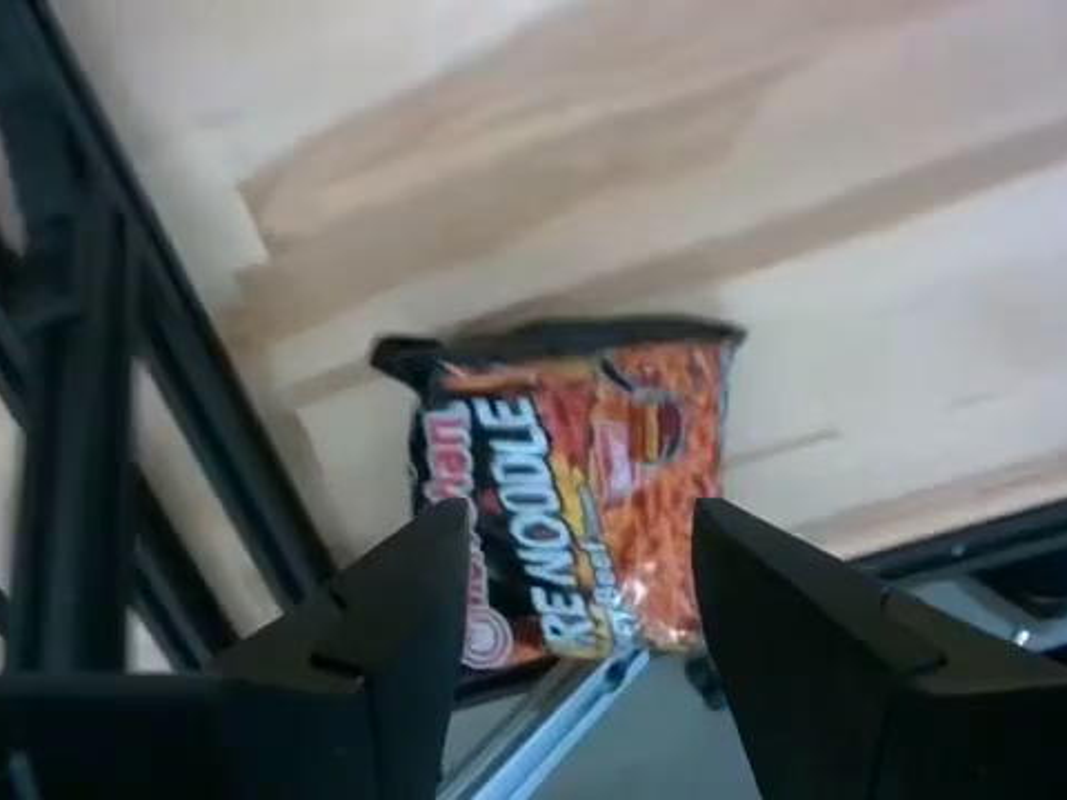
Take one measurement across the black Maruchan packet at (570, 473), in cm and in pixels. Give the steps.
Actual size ≈ 11.7 cm
Opposite edges: (555, 321), (590, 657)
Size in the image = √((590 − 555)² + (657 − 321)²) = 338 px
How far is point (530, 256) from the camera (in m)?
0.252
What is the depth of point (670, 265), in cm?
25.3
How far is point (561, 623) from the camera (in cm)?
24.8
